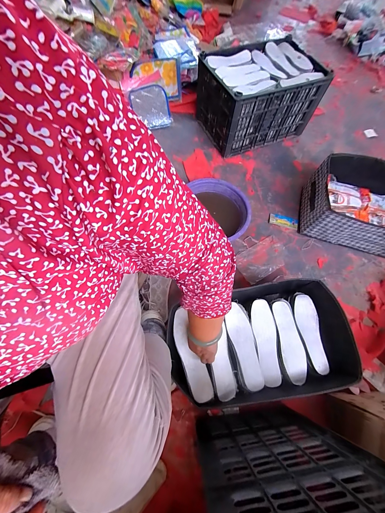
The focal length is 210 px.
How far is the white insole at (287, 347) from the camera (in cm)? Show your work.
Edge pixels: (282, 299), (300, 385)
True span ≈ 25.4 cm
Apparent span = √((300 − 282)² + (385 − 299)²) = 88 px
Distance = focal length × true span ÷ apparent span = 210 × 25.4 ÷ 88 = 60.6 cm
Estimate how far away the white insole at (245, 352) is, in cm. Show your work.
Edge pixels: (231, 302), (256, 391)
True span ≈ 26.1 cm
Apparent span = √((256 − 231)² + (391 − 302)²) = 92 px
Distance = focal length × true span ÷ apparent span = 210 × 26.1 ÷ 92 = 59.6 cm
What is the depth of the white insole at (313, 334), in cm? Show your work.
Edge pixels: (300, 293), (321, 375)
True span ≈ 24.9 cm
Apparent span = √((321 − 300)² + (375 − 293)²) = 85 px
Distance = focal length × true span ÷ apparent span = 210 × 24.9 ÷ 85 = 61.5 cm
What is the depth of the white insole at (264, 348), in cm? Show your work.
Edge pixels: (258, 299), (276, 386)
True span ≈ 26.0 cm
Apparent span = √((276 − 258)² + (386 − 299)²) = 89 px
Distance = focal length × true span ÷ apparent span = 210 × 26.0 ÷ 89 = 61.3 cm
